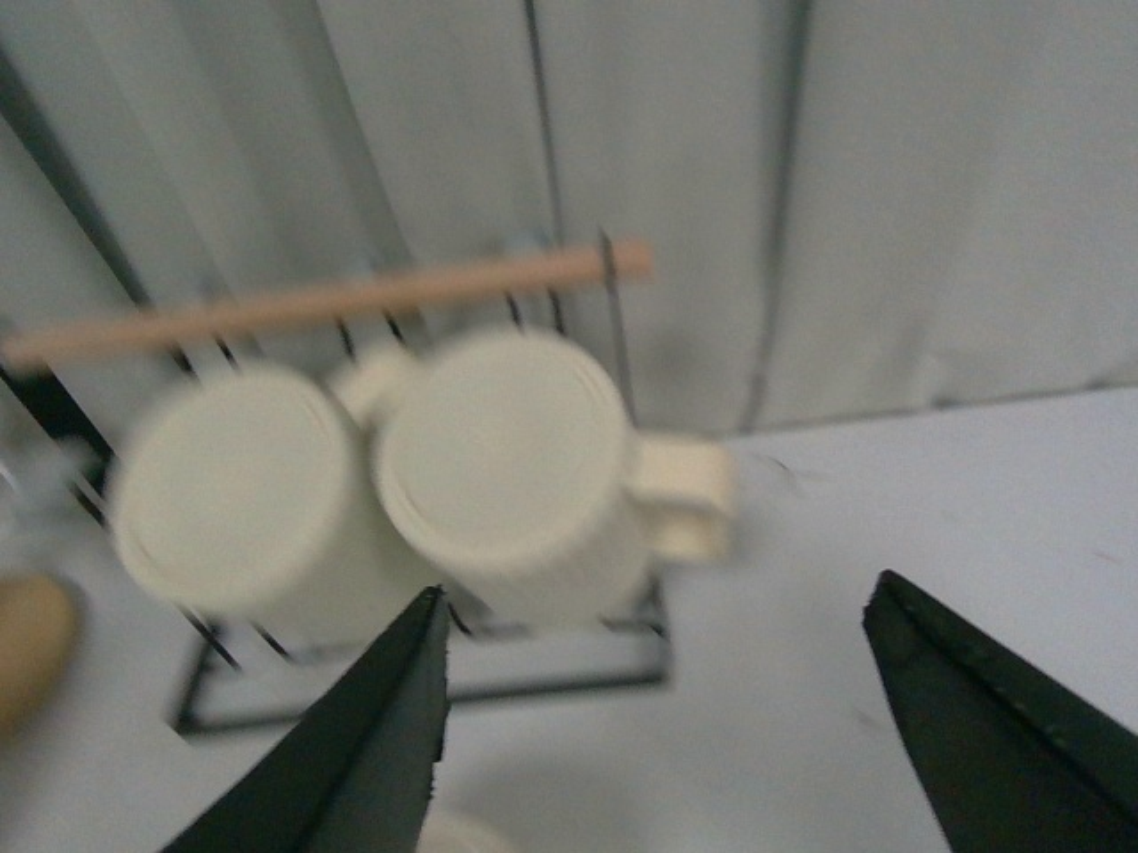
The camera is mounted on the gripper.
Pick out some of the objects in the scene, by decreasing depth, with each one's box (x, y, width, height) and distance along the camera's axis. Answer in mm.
1. black metal dish rack: [0, 233, 672, 504], 318 mm
2. white mug: [108, 364, 331, 279], 202 mm
3. white mug: [338, 327, 396, 299], 198 mm

